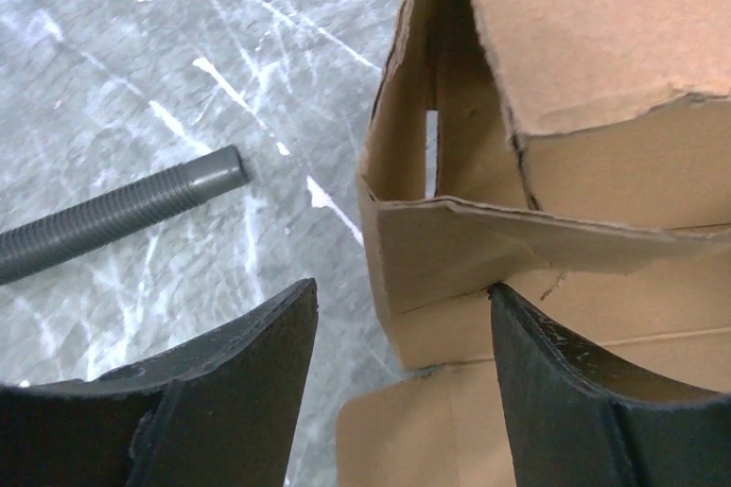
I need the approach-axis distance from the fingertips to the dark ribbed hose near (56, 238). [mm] 62 mm
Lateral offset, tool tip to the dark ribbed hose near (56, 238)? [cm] left 18.1 cm
